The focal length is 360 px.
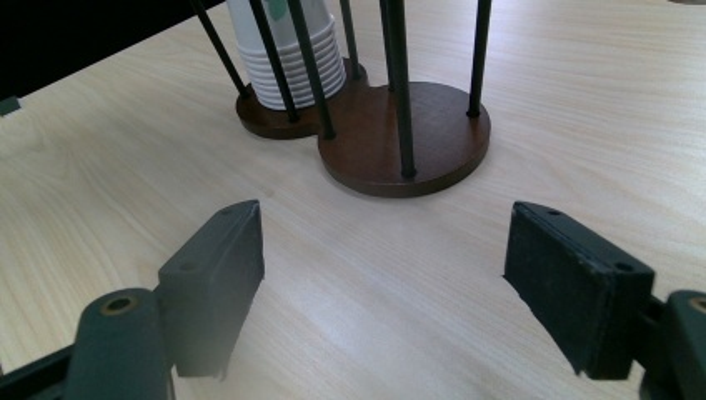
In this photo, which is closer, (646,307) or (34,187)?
(646,307)

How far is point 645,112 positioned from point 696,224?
0.087 metres

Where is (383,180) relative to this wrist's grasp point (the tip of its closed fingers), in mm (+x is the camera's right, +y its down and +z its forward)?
(8, -17, 84)

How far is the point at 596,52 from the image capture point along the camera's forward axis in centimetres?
26.7

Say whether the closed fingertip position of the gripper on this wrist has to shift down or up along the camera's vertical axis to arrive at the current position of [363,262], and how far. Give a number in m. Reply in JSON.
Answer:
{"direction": "down", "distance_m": 0.024}

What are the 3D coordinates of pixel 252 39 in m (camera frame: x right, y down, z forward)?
(-0.064, -0.102, 0.230)

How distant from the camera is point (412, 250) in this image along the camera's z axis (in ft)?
0.573

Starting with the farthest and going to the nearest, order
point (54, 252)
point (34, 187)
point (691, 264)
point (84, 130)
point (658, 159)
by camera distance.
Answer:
1. point (84, 130)
2. point (34, 187)
3. point (54, 252)
4. point (658, 159)
5. point (691, 264)

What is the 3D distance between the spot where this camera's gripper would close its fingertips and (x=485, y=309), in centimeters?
7.0

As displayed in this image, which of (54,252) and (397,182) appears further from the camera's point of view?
(54,252)

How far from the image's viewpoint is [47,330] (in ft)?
0.590

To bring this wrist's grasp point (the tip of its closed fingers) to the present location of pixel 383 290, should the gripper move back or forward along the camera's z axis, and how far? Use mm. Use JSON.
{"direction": "forward", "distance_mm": 50}

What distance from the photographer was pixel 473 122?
0.711ft

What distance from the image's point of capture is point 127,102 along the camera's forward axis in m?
0.356

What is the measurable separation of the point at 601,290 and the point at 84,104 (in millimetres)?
460

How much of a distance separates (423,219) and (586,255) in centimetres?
11.5

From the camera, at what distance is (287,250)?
7.42 inches

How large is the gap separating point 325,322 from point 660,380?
116mm

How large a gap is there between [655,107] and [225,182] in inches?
10.59

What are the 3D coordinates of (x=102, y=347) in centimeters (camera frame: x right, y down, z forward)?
(-3.4, 2.0, 4.9)

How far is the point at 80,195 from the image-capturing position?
0.845 feet

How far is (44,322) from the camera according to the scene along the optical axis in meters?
0.184

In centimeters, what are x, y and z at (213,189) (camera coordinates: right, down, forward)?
(-9.0, -0.7, 23.6)

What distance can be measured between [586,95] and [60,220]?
35.9cm

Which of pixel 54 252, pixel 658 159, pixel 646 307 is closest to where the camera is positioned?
pixel 646 307

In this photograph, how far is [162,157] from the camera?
10.78 inches

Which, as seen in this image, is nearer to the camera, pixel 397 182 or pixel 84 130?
pixel 397 182
